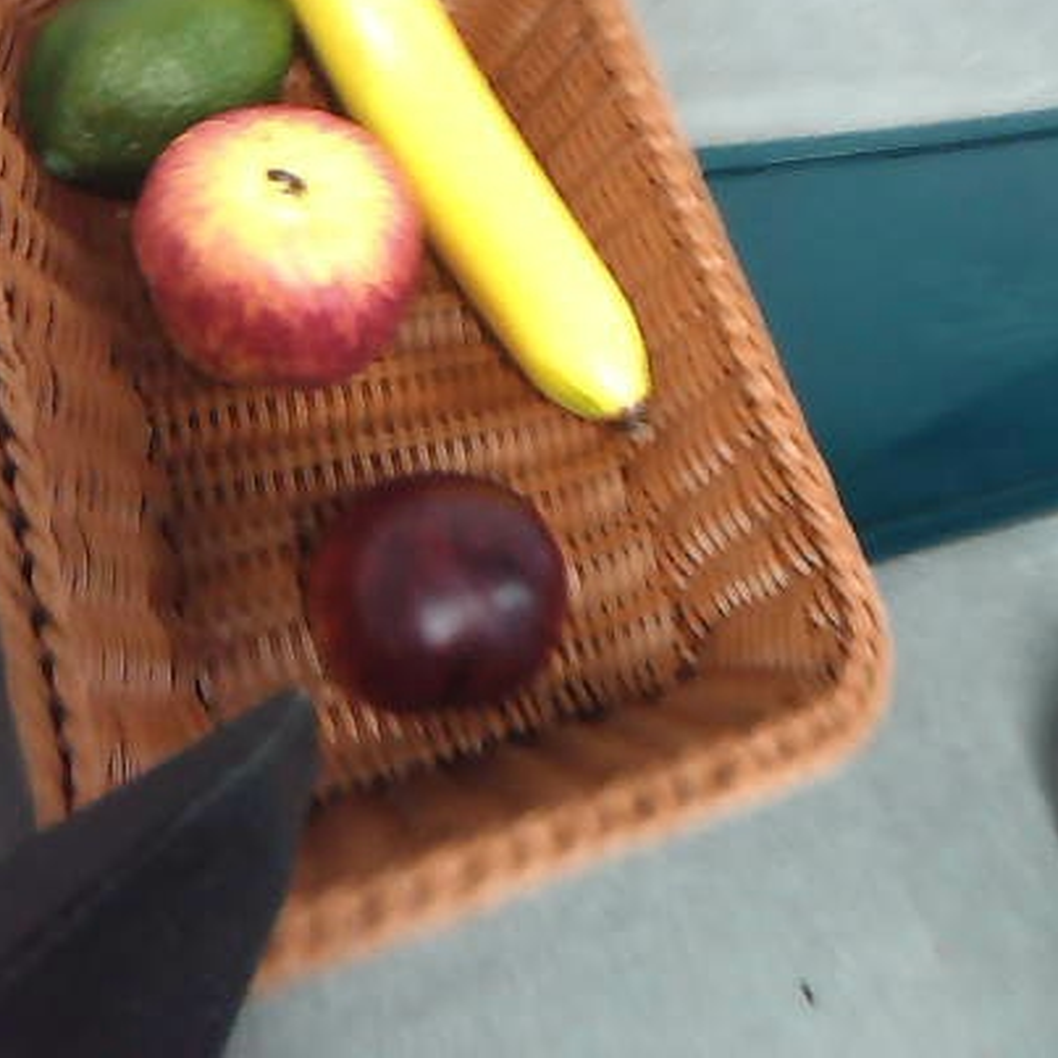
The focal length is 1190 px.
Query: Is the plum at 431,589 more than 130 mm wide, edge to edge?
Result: nope
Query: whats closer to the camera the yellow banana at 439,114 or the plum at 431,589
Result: the plum
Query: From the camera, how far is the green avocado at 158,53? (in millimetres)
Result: around 313 mm
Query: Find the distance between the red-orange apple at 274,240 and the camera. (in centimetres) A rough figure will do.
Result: around 29 cm
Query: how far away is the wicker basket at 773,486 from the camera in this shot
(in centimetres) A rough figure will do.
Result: around 33 cm
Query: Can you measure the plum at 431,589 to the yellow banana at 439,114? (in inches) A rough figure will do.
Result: around 6 in
